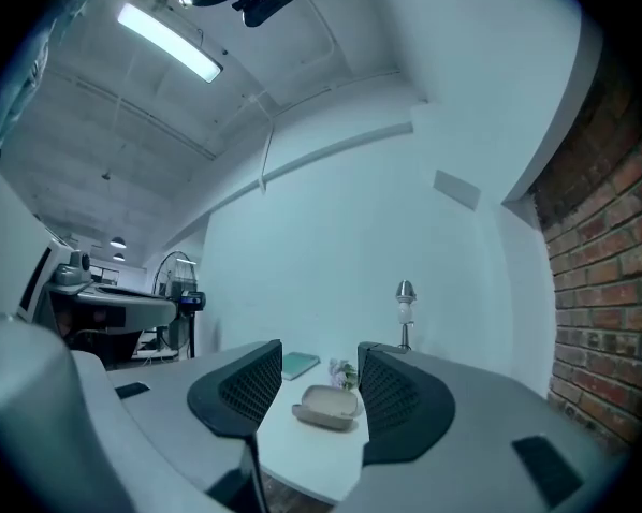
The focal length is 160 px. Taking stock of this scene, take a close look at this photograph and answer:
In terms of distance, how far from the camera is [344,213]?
0.895 meters

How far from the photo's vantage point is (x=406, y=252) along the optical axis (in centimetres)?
69.1

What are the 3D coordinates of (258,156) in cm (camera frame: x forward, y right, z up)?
(144.8, -63.2, 102.4)

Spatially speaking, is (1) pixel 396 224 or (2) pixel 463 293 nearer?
(2) pixel 463 293

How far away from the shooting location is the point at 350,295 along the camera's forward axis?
76.1 centimetres

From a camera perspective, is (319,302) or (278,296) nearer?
(319,302)

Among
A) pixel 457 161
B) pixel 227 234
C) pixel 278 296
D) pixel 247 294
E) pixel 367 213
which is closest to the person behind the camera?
pixel 457 161

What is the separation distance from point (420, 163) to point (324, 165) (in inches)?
24.26

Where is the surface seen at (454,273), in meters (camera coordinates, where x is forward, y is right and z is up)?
(0.572, 0.565, -0.066)

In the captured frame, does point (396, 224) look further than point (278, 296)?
No

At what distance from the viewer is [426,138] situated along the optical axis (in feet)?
2.064

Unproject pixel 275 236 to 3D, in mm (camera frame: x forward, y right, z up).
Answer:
(1096, -315, 138)

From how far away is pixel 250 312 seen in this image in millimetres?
1035

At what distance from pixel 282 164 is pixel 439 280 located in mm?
1305

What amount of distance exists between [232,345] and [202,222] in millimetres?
1751

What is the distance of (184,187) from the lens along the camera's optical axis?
2787 millimetres

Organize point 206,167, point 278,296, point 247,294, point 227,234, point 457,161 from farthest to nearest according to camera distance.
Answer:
1. point 206,167
2. point 227,234
3. point 247,294
4. point 278,296
5. point 457,161

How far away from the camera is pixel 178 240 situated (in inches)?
97.53

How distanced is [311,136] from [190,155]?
99.48 inches

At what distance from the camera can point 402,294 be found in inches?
17.34

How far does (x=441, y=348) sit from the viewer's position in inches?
20.35

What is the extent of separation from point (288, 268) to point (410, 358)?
3.066ft

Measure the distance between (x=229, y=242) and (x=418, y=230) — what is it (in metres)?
1.461
